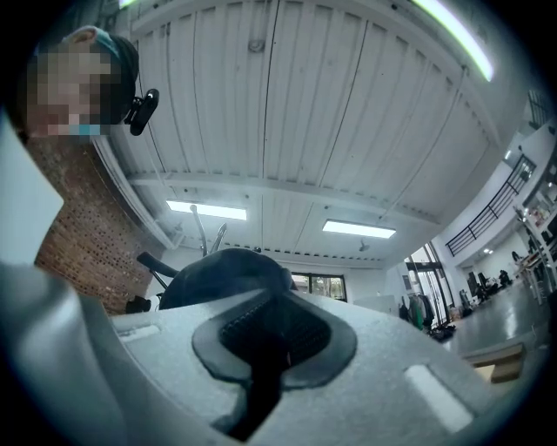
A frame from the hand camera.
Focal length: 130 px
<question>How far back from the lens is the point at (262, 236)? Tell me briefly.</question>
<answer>Roughly 2.57 m from the viewpoint.</answer>
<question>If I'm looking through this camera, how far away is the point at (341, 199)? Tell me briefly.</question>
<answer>That's 1.50 m.</answer>
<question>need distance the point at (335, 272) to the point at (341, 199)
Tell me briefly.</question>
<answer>That's roughly 2.25 m.</answer>
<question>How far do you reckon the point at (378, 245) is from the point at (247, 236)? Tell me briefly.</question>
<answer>Roughly 2.85 m in a straight line.</answer>
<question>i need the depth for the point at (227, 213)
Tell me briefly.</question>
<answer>1.59 m, roughly.</answer>
